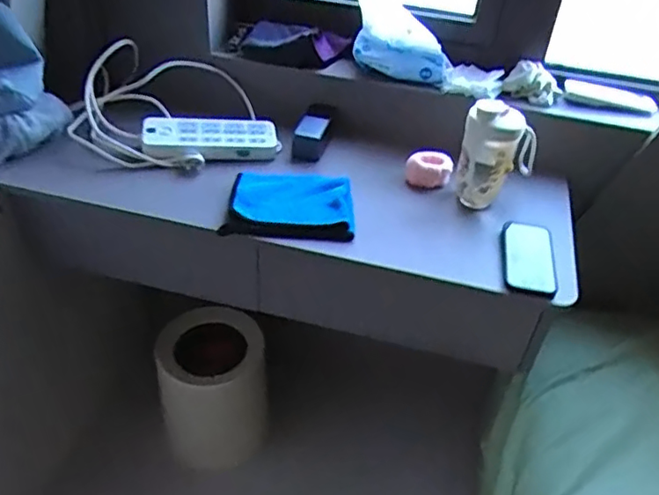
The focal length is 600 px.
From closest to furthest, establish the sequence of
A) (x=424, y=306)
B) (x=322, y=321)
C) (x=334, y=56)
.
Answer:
(x=424, y=306) → (x=322, y=321) → (x=334, y=56)

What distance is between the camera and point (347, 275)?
902 mm

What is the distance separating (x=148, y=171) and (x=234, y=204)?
19.6cm

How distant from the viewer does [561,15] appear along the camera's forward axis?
1.066m

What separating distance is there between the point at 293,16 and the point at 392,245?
481mm

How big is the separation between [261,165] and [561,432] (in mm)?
658

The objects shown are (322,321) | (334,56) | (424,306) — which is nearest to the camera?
(424,306)

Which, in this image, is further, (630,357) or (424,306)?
(630,357)

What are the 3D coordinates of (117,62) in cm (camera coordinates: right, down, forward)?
(-35.3, -30.9, 99.9)

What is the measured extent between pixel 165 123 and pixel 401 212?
1.350ft

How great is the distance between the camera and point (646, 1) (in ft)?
3.557

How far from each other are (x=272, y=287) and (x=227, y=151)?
0.242 m

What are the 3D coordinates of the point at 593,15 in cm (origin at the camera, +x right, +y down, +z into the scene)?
(47.6, -41.8, 108.1)

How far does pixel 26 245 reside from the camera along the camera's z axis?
0.968 metres

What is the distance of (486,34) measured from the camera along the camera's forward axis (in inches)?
42.73

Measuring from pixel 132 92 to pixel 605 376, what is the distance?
92.7 cm

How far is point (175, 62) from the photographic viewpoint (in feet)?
3.340

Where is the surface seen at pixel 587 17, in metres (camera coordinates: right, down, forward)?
(0.465, -0.415, 1.082)

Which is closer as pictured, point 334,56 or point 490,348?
point 490,348

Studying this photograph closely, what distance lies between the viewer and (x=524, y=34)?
1083mm

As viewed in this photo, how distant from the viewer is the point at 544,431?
972 mm

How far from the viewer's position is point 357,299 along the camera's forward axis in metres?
0.932

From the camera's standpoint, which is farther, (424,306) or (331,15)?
(331,15)
